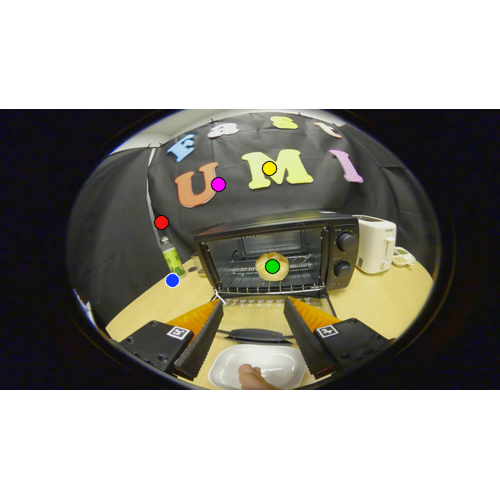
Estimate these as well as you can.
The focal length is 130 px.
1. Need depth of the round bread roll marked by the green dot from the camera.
0.223 meters
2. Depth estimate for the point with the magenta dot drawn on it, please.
0.575 meters
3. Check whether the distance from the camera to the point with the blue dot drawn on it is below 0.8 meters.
yes
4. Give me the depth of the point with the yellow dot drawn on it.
0.516 meters
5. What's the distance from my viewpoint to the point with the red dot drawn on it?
0.681 meters
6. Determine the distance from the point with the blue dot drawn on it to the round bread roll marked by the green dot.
0.477 meters
